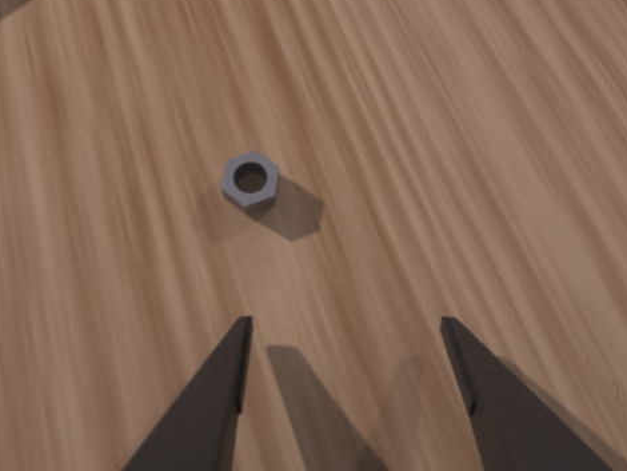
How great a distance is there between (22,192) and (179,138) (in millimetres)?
51

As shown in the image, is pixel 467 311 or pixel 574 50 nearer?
pixel 467 311

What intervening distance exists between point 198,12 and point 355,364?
13.1cm

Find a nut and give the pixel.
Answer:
(246,168)

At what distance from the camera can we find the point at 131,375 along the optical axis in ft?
0.452

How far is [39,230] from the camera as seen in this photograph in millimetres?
148

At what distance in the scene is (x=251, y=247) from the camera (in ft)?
0.492

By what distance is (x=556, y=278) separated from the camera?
152 millimetres

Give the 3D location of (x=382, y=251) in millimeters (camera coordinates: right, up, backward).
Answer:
(20, -5, -152)

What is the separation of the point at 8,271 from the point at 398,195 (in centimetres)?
11.8

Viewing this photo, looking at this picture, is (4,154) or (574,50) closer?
(4,154)

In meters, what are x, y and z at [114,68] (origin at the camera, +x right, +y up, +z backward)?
(-0.068, 0.057, -0.166)

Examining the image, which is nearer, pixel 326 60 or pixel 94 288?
pixel 94 288

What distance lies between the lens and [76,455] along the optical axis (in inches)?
5.18

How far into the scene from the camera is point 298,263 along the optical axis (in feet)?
0.490

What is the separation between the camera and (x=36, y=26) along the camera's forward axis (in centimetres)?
17.0

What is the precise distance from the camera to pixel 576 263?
15.3 centimetres

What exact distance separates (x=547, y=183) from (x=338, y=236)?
6.9 cm
